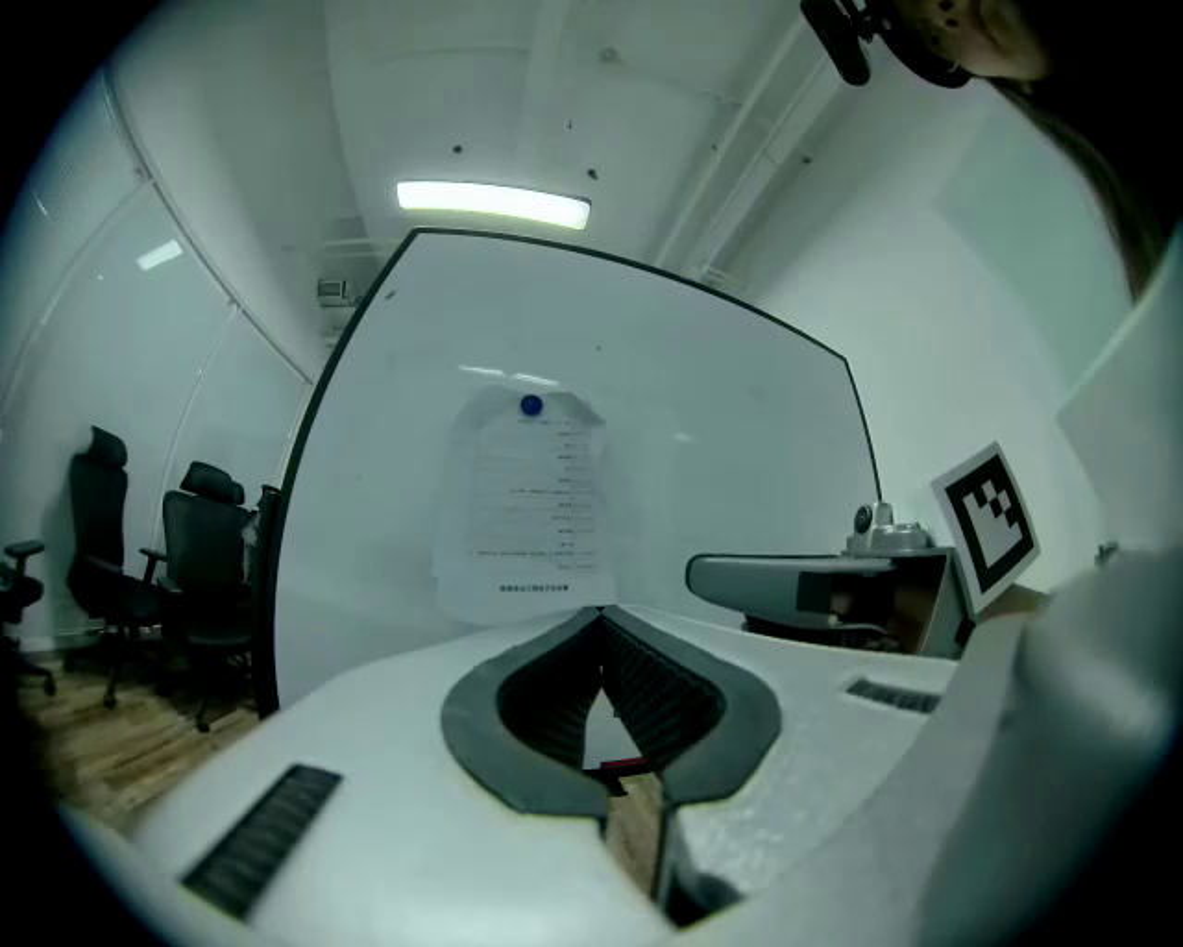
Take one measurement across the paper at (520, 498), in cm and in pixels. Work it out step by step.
True span: about 21.4 cm
Edges: (436, 505), (605, 493)
Span in the image = sqrt((605 - 436)^2 + (505 - 493)^2) = 169 px
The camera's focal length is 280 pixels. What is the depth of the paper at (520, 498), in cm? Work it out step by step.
Depth = focal length * true span / span in the image = 280 * 21.4 / 169 = 35.5 cm
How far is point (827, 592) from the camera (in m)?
0.102
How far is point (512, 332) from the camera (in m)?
0.400
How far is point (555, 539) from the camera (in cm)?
33.3
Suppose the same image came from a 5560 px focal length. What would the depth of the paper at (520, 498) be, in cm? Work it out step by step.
Depth = focal length * true span / span in the image = 5560 * 21.4 / 169 = 704.0 cm
